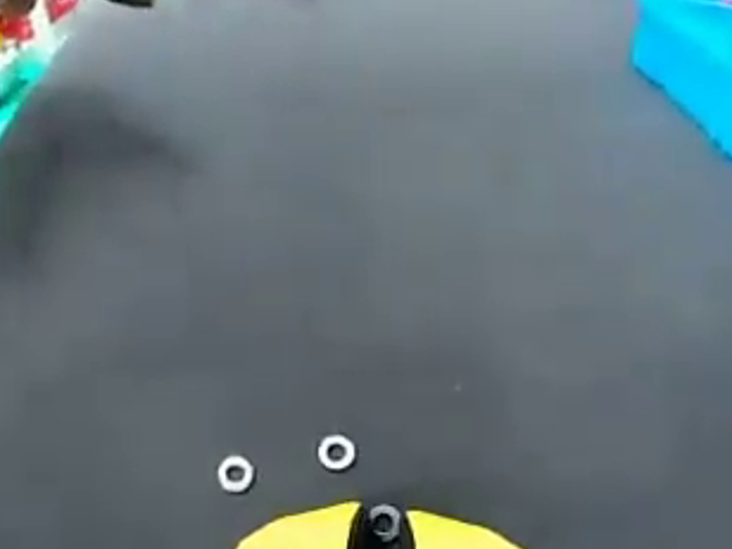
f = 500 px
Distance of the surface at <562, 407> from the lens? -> 138 mm
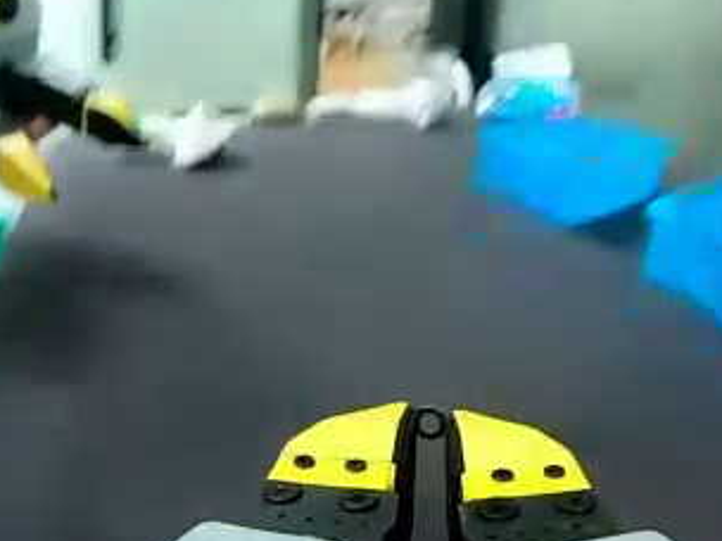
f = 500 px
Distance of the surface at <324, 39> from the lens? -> 1674 mm
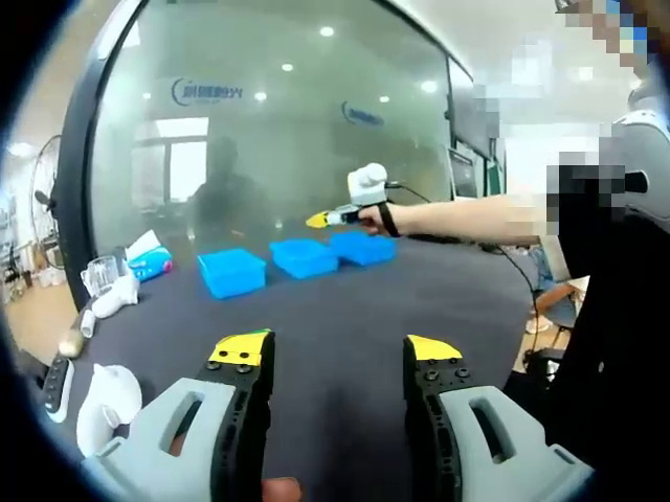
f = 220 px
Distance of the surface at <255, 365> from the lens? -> 75 mm
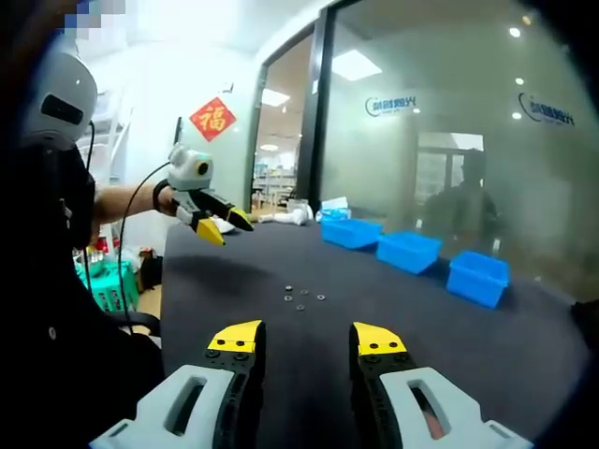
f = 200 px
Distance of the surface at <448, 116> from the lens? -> 451 mm
